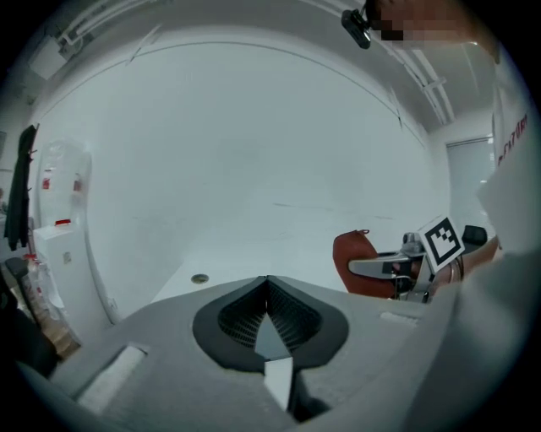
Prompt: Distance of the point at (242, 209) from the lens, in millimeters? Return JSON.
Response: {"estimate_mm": 545}

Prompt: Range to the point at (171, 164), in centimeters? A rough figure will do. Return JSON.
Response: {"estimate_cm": 46}

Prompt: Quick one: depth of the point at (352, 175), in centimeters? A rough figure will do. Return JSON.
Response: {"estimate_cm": 66}

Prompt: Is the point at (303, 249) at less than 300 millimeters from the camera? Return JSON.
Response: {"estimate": false}

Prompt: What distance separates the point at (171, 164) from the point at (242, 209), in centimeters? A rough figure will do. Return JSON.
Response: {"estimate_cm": 38}

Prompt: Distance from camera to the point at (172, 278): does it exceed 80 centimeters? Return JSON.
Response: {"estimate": false}

